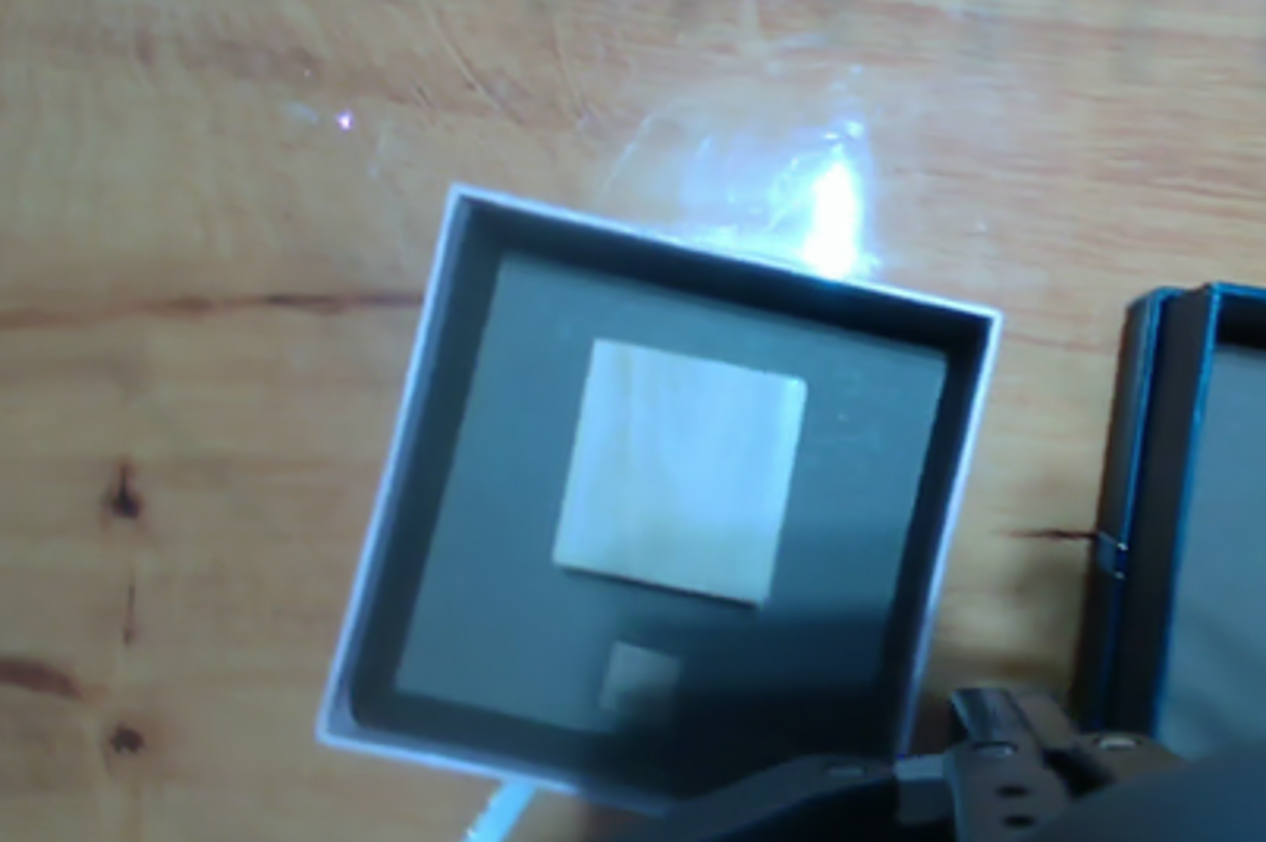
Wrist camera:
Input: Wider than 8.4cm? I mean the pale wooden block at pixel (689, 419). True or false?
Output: false
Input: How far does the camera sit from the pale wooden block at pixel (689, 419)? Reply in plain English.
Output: Depth: 37.1cm.
